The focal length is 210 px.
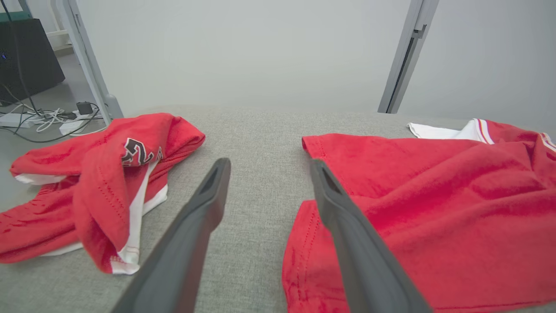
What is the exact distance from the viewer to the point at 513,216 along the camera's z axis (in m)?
0.169

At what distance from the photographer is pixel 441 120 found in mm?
385

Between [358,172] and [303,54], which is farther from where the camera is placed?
[303,54]

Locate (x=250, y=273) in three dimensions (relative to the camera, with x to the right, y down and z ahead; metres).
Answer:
(-0.020, 0.092, 0.156)

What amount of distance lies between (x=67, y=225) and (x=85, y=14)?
32.85 inches

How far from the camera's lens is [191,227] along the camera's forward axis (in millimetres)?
68

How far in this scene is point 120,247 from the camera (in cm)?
14.2

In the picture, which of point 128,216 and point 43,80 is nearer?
point 128,216

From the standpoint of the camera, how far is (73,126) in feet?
3.617

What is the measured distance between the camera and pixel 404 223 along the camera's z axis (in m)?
0.173

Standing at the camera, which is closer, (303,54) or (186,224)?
(186,224)

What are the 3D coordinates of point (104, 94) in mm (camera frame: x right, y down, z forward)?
(-695, -221, 833)

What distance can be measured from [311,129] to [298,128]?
0.069ft

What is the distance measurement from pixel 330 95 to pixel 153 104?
0.672 metres

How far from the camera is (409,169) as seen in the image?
0.219 meters

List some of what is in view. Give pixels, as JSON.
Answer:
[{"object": "black box", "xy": [26, 52]}, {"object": "red hem", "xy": [454, 308]}]

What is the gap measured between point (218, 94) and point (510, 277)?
2.560ft

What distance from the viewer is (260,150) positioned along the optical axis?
28.2 cm
